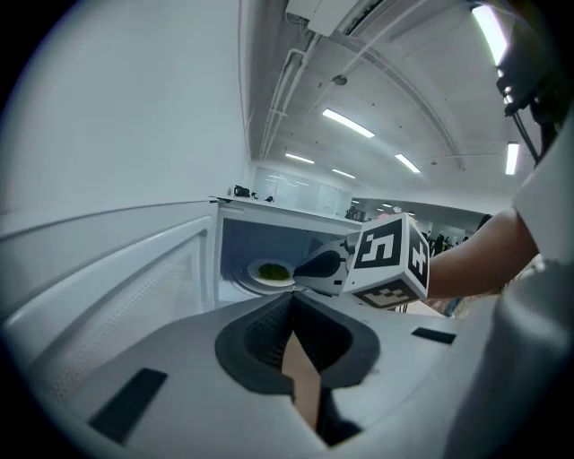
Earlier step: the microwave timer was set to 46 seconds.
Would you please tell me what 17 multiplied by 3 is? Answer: It is 51.
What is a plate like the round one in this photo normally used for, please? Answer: It is normally used for holding or serving food.
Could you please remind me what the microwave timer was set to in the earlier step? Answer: The microwave timer was set to 46 seconds.
Report the depth difference of the point at [343, 134] with respect to the plate at [255, 275]. Answer: Around 3071 millimeters.
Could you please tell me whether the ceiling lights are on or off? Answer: They are on.
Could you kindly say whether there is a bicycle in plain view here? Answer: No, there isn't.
